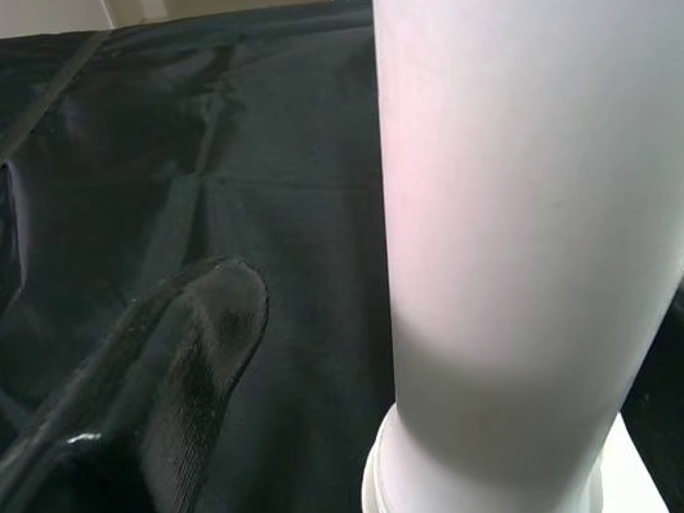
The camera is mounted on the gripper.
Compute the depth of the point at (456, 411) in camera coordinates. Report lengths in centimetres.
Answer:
7.2 centimetres
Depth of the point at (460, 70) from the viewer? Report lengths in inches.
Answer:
2.0 inches
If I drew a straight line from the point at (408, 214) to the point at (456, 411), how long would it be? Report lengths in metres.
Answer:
0.029 metres
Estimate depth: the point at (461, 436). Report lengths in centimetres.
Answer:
7.4 centimetres
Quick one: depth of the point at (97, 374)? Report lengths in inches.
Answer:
2.5 inches
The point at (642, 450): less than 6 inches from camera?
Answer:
Yes
